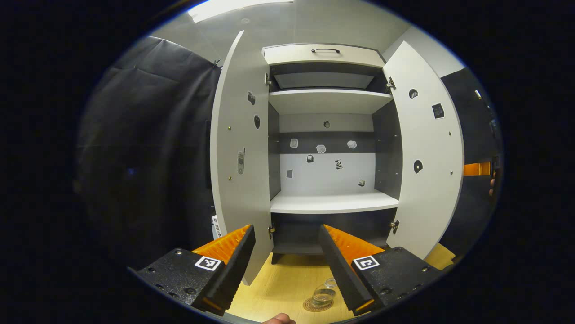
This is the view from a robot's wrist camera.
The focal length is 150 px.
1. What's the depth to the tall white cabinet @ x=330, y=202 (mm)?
roughly 493 mm
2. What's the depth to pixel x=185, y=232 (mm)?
roughly 586 mm
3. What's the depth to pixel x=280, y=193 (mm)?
roughly 659 mm
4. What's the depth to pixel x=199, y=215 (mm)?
roughly 684 mm
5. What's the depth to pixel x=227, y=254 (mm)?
roughly 82 mm
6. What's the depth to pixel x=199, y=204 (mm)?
roughly 688 mm
